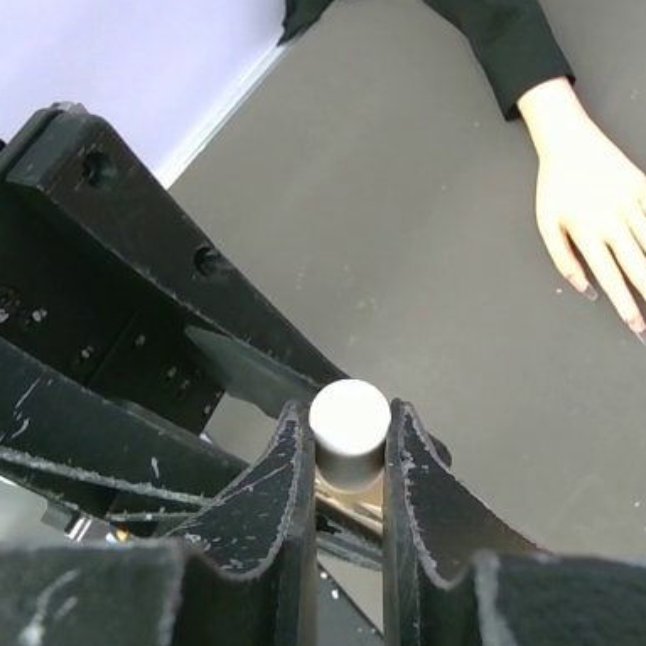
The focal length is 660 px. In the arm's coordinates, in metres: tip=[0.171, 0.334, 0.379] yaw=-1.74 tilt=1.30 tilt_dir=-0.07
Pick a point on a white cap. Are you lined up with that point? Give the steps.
White cap: pixel (349, 410)
Going straight down, the gripper lands at: (537, 549)
Error right in the image ≈ 0.007 m (as if seen from straight overhead; perspective puts the point's pixel left of the landing spot)
Error up in the image ≈ -0.006 m (as if seen from straight overhead; perspective puts the point's pixel above the landing spot)
Image right, in the arm's axes = (cos(yaw), sin(yaw)) = (cos(-1.74), sin(-1.74)) = (-0.168, -0.986)
Image up, in the arm's axes = (-sin(yaw), cos(yaw)) = (0.986, -0.168)
Move = error right × image right + error up × image up = 0.007 × (-0.168, -0.986) + (-0.006) × (0.986, -0.168) = (-0.007, -0.006) m
New position = tip + move = (0.171, 0.334) + (-0.007, -0.006) = (0.164, 0.328) m
Distance to move = √((-0.007)² + (-0.006)²) = 0.009 m
Lined up (within 0.02 m)? 0.009 < 0.02, so yes
